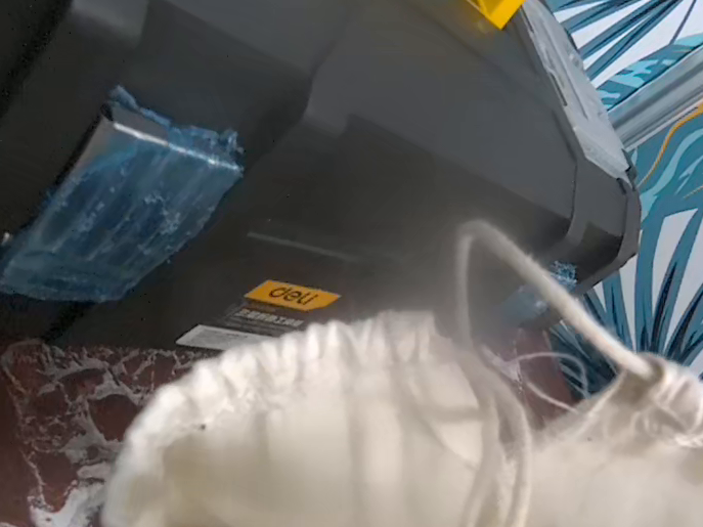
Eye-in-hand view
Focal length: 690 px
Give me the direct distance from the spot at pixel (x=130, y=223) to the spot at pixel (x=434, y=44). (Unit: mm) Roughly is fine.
125mm
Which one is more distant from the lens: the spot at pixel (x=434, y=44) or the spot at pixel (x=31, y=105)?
the spot at pixel (x=434, y=44)
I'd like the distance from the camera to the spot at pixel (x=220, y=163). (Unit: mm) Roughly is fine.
201mm
